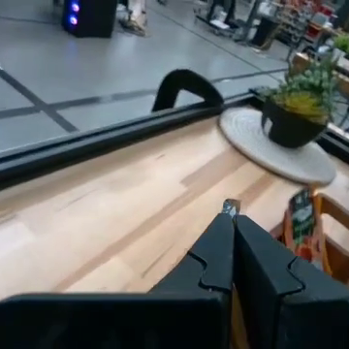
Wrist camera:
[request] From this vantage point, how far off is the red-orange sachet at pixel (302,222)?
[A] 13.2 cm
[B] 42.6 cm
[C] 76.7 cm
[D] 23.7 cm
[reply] [D] 23.7 cm
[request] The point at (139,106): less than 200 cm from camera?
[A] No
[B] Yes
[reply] [A] No
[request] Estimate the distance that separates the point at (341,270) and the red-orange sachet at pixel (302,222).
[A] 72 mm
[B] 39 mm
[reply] [A] 72 mm
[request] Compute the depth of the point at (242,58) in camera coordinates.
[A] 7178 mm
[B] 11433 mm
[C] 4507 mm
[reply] [C] 4507 mm
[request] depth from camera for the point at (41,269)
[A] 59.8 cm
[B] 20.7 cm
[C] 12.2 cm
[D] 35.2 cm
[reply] [B] 20.7 cm
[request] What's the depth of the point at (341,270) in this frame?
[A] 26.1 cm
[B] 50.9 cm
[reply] [A] 26.1 cm
